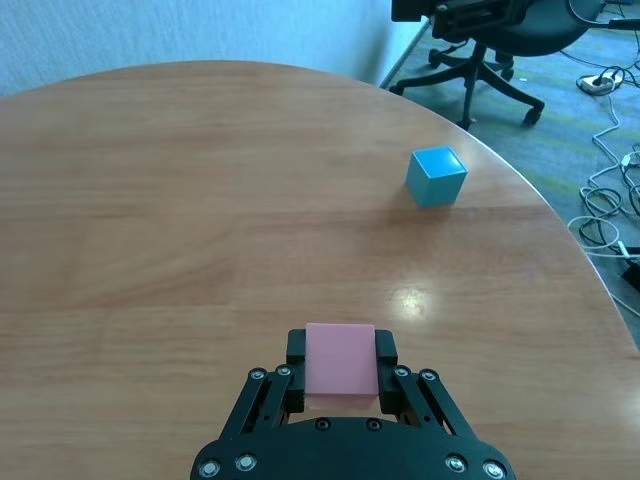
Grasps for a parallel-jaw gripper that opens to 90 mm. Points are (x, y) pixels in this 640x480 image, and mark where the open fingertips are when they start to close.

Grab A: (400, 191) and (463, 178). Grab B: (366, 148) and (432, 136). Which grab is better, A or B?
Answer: A

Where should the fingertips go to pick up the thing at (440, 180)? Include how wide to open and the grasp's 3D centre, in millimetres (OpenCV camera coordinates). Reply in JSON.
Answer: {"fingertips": [[388, 193], [471, 174]], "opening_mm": 71, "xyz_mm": [88, -46, 299]}

